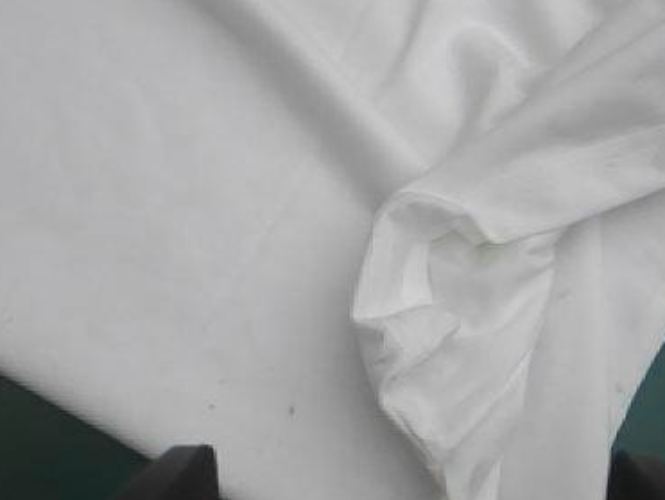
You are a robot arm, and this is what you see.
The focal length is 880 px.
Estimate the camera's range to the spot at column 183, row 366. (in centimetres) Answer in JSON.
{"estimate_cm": 29.7}

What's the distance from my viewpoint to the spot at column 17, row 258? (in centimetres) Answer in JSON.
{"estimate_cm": 31.5}

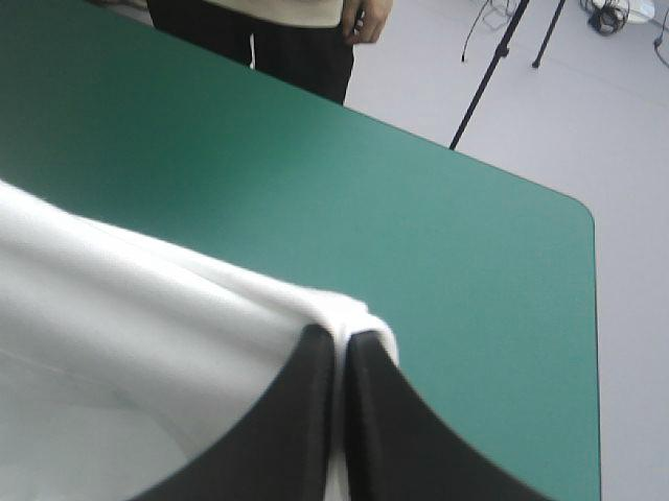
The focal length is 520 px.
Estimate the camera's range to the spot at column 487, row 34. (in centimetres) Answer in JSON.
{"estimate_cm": 220.6}

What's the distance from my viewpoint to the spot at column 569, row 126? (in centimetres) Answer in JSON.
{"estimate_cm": 200.8}

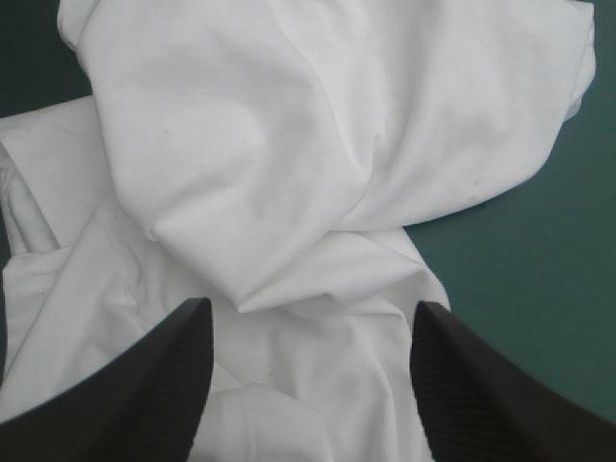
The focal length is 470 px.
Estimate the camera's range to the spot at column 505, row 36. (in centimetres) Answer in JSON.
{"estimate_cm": 26.0}

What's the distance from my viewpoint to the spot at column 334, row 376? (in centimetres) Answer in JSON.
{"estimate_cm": 22.2}

